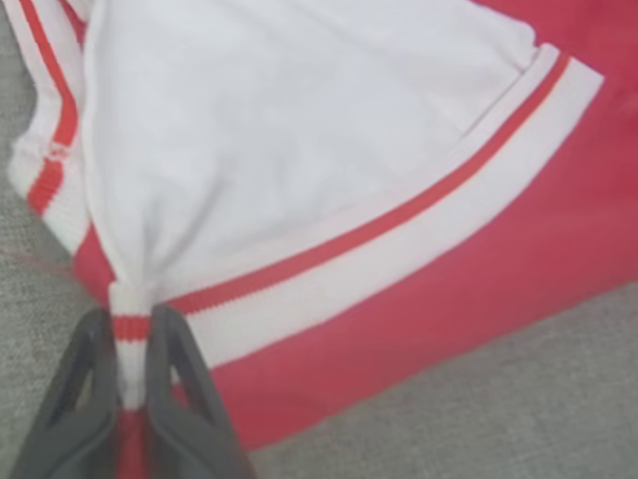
Q1. Is the garment at column 303, row 133 less than 7 cm away from where the picture was taken?
A1. no

Q2. what depth is the point at column 247, row 372 at
A2. 13.1 cm

Q3. The point at column 579, row 66 vs the point at column 463, row 194: is the first one nearer the camera?
A3. no

Q4. How far away does the point at column 374, row 123 sit from the point where this was shot?
A4. 16.5 cm

Q5. Out of the point at column 603, row 254 and the point at column 298, row 400, which is closer in?
A5. the point at column 298, row 400

Q6. Say the depth of the point at column 636, row 361.
A6. 18.3 cm

Q7. How far is the point at column 463, row 194 from the garment at column 303, row 133?
A7. 4.5 cm

Q8. dist the point at column 579, row 66 to the point at column 603, row 254?
A8. 5.8 cm

